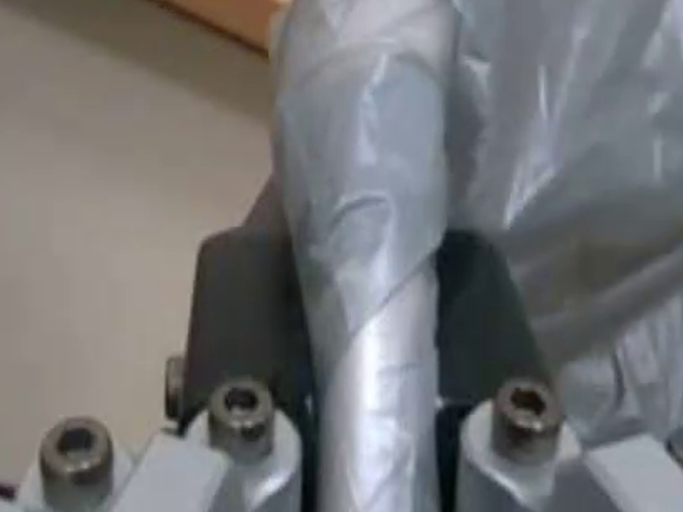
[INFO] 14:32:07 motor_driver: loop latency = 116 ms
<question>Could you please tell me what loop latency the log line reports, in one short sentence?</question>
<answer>The reported loop latency is 116 ms.</answer>
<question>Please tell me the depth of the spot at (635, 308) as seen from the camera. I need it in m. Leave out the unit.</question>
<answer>0.166</answer>
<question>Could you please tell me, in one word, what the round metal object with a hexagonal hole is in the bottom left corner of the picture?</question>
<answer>Bolt</answer>
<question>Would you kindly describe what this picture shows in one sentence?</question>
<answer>A silvery, wrapped cylindrical object sits between the two dark fingers of a gripper, with crinkled, shiny grey material to its right and a plain beige surface to its left.</answer>
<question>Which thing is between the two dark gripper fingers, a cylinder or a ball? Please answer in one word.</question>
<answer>Cylinder</answer>
